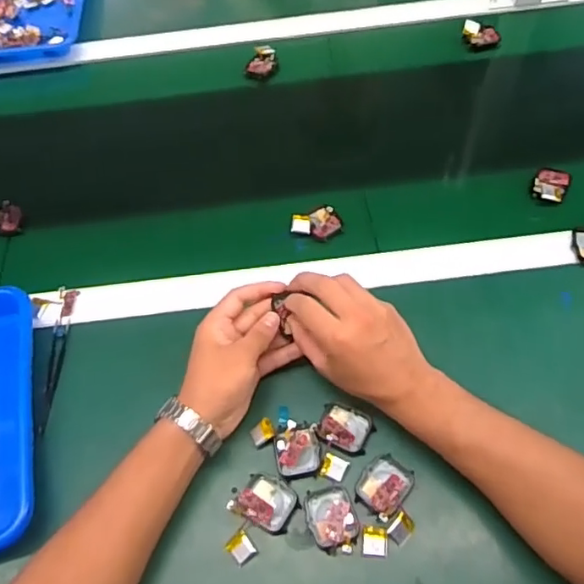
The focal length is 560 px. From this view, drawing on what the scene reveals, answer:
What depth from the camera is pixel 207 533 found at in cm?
45.2

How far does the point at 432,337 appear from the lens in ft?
1.82

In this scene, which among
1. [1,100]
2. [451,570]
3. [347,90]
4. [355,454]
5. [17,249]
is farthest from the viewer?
[347,90]

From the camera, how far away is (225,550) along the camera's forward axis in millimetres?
444

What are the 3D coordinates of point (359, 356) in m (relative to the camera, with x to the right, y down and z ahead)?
(0.053, 0.051, 0.447)

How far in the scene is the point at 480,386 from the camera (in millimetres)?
529

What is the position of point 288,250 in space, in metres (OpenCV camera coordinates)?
(-0.004, -0.045, 0.608)

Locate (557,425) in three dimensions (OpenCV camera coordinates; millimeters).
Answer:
(236, 118, 501)

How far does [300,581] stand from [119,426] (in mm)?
228

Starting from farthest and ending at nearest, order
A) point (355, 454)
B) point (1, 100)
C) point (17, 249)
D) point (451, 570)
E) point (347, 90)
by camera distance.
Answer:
point (347, 90) > point (1, 100) > point (17, 249) > point (355, 454) > point (451, 570)

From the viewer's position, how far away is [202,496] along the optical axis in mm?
468

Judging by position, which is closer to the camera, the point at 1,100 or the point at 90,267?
the point at 90,267

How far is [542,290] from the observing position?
1.730ft

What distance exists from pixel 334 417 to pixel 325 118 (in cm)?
89.0

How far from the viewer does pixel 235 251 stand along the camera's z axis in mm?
653

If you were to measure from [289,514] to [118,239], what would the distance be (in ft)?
1.21

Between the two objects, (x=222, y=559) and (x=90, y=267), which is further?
(x=90, y=267)

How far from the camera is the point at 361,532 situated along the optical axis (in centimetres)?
44.6

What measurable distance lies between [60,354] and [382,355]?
1.030ft

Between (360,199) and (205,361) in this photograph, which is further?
(360,199)

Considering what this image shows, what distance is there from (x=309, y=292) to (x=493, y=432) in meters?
0.18

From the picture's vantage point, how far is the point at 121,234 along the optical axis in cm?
65.6

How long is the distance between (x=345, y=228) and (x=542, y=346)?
0.739 ft
